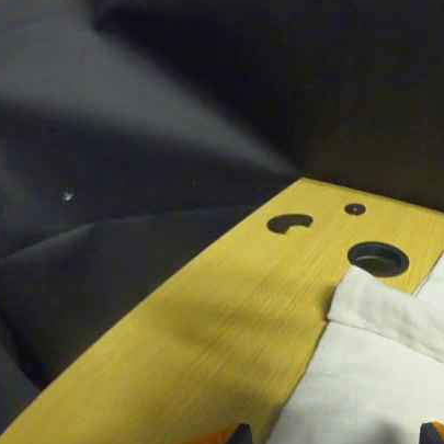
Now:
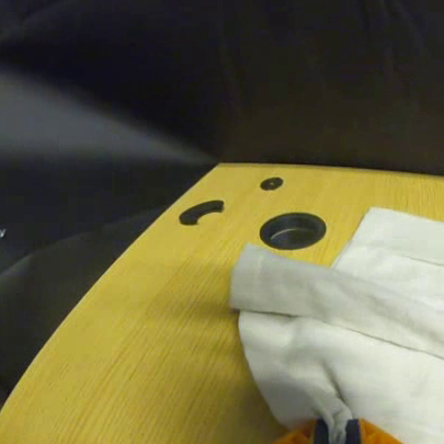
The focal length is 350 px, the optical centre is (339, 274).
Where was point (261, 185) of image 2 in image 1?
[345, 208]
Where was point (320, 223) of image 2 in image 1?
[403, 255]
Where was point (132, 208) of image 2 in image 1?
[208, 203]
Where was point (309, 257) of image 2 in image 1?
[397, 285]
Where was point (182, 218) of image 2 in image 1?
[269, 225]
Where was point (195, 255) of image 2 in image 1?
[285, 263]
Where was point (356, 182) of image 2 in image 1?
[433, 223]
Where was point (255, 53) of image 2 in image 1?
[378, 85]
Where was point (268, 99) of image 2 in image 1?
[376, 130]
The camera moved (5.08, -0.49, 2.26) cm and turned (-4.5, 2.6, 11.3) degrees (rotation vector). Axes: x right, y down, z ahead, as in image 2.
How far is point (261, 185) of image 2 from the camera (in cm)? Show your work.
Same point in image 1: (345, 208)
Lens distortion: too large to triangulate
Depth: about 33.5 cm
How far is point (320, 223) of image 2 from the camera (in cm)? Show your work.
Same point in image 1: (403, 255)
Lens distortion: too large to triangulate
Depth: about 28.2 cm
